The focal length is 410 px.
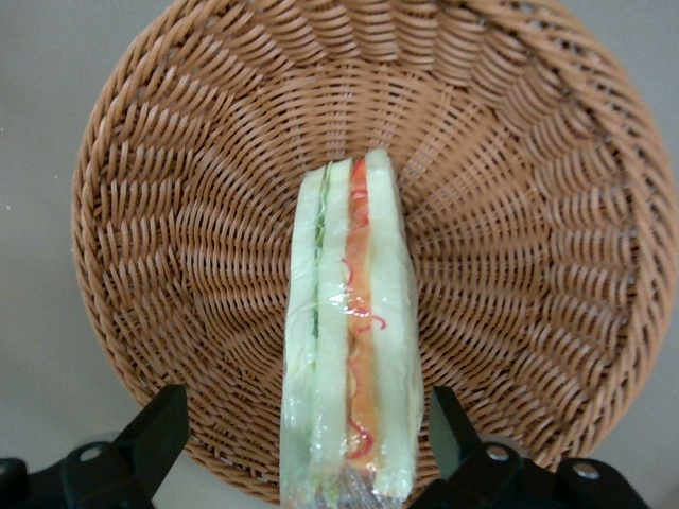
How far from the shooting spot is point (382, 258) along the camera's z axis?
17.3 centimetres

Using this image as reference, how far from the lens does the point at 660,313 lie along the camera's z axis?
17.5cm

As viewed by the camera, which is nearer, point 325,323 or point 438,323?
point 325,323

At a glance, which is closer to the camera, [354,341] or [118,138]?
[354,341]

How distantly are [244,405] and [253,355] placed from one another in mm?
33

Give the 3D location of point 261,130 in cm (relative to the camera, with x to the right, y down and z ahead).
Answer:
(-4.5, -7.2, 23.0)

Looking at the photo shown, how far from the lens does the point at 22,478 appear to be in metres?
0.10

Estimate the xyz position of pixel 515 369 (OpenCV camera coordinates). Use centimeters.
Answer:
(10.1, 6.4, 24.0)

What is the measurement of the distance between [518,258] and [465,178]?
2.07 inches

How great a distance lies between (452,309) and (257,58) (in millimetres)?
171

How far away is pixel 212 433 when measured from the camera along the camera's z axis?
255mm

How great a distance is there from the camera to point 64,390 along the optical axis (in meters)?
0.33

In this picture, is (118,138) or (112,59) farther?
(112,59)

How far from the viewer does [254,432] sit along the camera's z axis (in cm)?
26.5

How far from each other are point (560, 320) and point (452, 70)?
0.14 m

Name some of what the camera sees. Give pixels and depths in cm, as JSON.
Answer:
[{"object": "sandwich", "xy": [350, 339], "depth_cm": 16.1}, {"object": "basket", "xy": [509, 212], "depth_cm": 21.5}]

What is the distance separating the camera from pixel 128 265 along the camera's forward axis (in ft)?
0.79

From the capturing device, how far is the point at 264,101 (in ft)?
0.74
